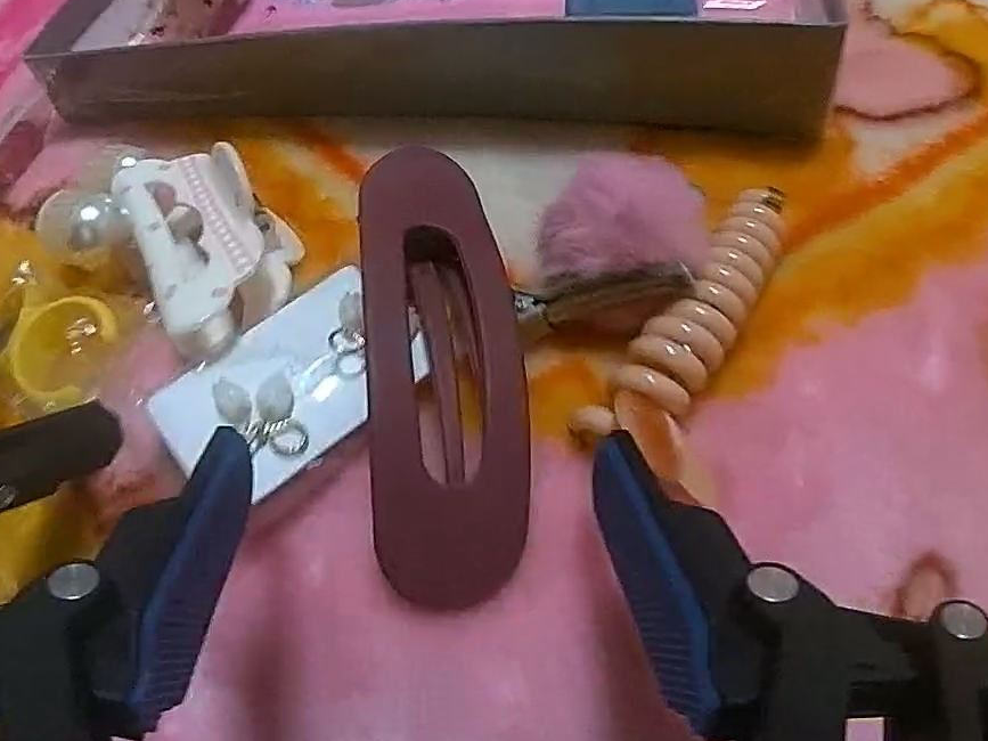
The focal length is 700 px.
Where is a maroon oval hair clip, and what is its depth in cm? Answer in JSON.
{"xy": [450, 537], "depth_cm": 13.2}
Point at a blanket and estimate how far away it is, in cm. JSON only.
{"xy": [976, 254], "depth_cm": 14.4}
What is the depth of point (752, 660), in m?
0.06
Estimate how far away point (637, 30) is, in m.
0.17
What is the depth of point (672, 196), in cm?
14.1
